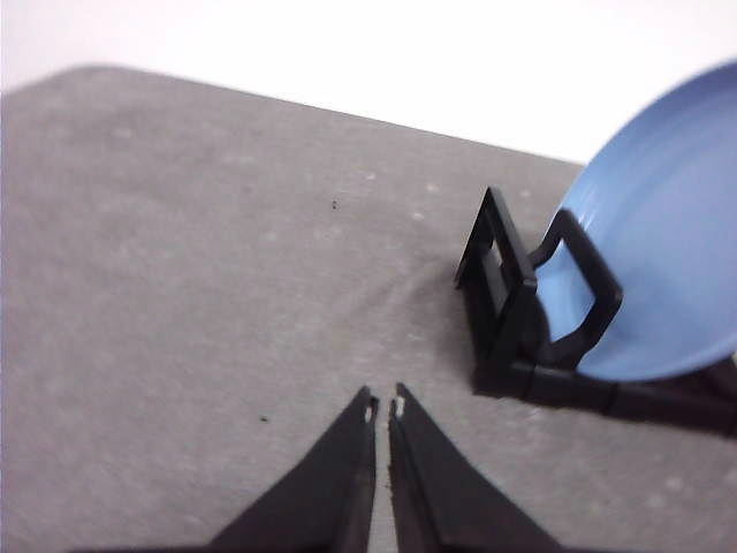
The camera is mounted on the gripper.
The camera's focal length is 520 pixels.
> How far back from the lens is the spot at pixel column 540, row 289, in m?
0.391 meters
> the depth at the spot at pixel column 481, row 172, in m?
0.622 meters
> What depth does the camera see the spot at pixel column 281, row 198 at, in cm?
46.4 centimeters
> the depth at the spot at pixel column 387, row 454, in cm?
26.1 centimeters
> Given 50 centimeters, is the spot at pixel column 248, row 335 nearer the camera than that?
Yep
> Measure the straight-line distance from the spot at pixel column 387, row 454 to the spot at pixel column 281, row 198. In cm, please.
27.4 centimeters
